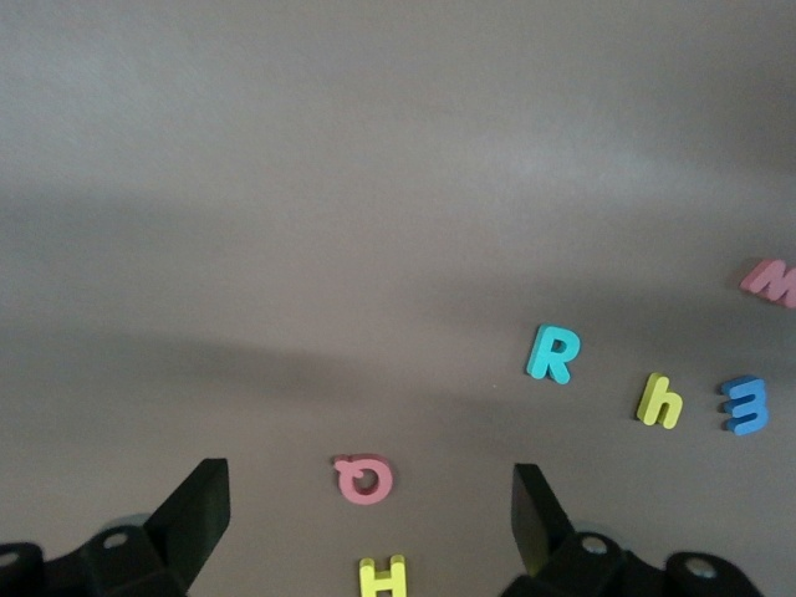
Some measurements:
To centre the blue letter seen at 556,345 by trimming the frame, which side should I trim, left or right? left
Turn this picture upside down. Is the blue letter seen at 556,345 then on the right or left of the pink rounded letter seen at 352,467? left
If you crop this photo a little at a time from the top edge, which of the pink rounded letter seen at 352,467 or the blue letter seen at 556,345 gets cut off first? the blue letter
